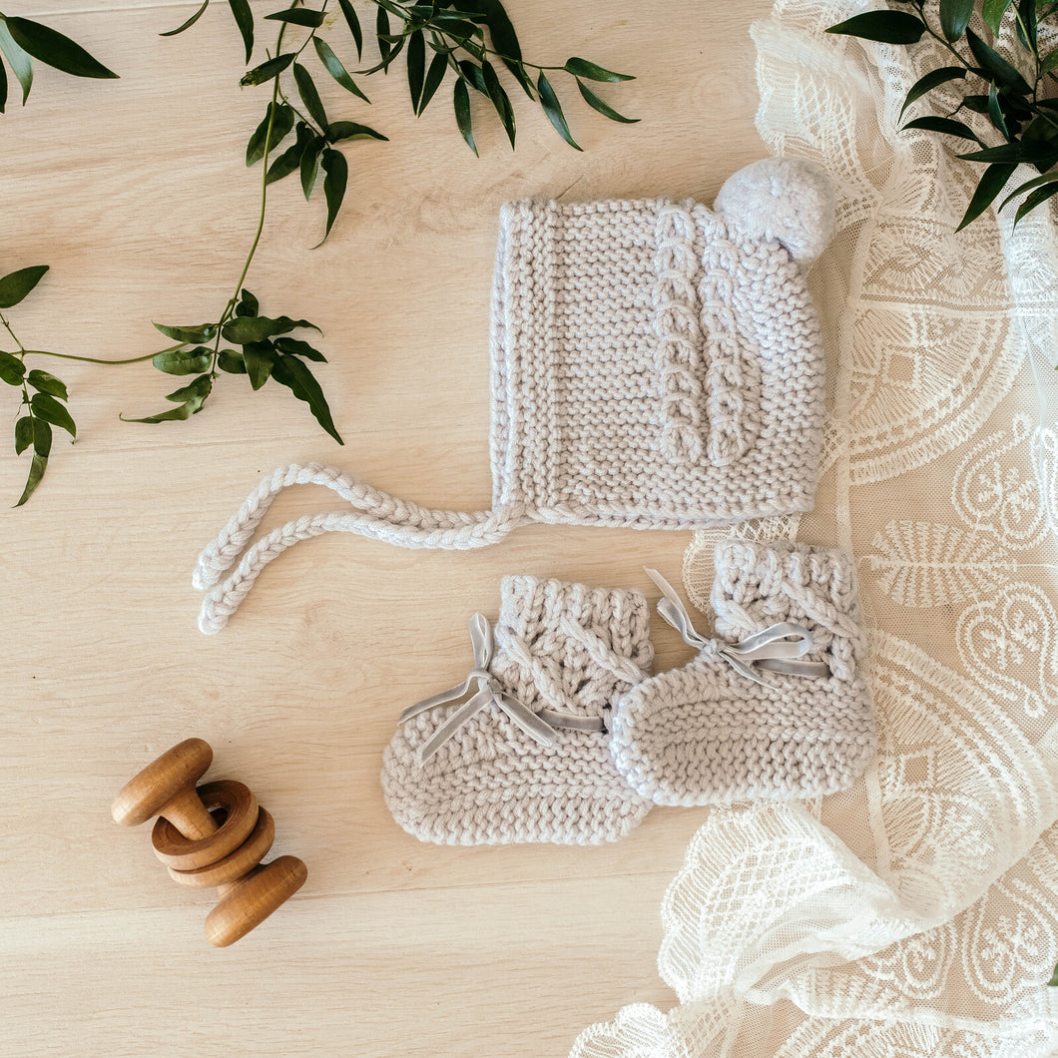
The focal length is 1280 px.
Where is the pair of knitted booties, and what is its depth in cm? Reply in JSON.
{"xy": [628, 722], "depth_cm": 51.5}
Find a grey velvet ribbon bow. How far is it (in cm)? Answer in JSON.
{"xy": [488, 699], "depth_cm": 52.6}
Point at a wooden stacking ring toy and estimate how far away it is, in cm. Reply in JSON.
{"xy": [211, 838], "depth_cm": 49.6}
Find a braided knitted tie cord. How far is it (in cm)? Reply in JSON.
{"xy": [305, 527], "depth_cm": 53.6}
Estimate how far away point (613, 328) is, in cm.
53.7
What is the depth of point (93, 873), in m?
0.537
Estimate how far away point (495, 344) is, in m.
0.540
